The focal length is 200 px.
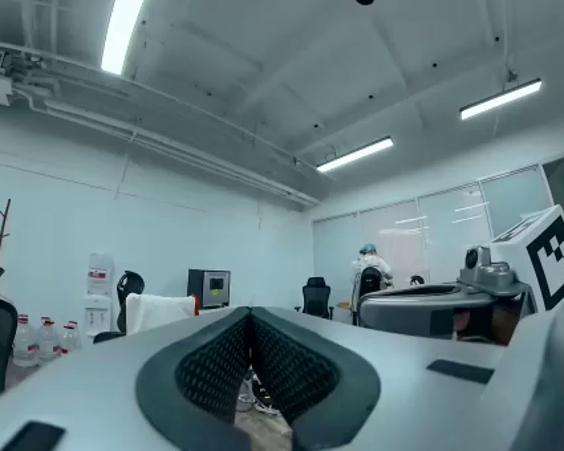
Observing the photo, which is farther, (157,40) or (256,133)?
(256,133)

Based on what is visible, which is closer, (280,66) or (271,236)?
(280,66)

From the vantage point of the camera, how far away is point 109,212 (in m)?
1.841

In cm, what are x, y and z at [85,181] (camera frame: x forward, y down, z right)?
(163.7, -49.9, -228.0)

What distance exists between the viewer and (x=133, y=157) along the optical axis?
212.8cm

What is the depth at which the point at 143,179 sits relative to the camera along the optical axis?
222.0 centimetres

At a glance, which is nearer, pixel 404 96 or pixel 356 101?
pixel 404 96

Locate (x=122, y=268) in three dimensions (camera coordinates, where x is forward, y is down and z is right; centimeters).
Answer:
(187.9, 54.6, -183.1)

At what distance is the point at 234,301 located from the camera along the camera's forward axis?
2978 mm

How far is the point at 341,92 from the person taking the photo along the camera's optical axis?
265.2 centimetres

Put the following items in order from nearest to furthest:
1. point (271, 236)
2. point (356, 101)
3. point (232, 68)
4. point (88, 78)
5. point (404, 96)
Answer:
1. point (88, 78)
2. point (232, 68)
3. point (404, 96)
4. point (356, 101)
5. point (271, 236)

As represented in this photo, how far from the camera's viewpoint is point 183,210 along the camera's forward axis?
8.583 feet

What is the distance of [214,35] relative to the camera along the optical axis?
5.321ft

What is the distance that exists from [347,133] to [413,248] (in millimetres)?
2256

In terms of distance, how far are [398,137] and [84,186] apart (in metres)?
5.018

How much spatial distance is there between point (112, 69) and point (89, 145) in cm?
124.9

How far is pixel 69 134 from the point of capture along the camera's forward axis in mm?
1470

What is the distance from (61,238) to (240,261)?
2.508 metres

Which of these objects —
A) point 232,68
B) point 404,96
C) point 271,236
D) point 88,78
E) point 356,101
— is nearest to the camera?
point 88,78

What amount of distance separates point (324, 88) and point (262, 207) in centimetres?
230.9

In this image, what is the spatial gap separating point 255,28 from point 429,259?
396.3cm

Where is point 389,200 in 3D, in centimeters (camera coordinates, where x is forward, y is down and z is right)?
(353.0, -42.1, 196.6)

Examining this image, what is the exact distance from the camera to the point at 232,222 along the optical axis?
3238 millimetres
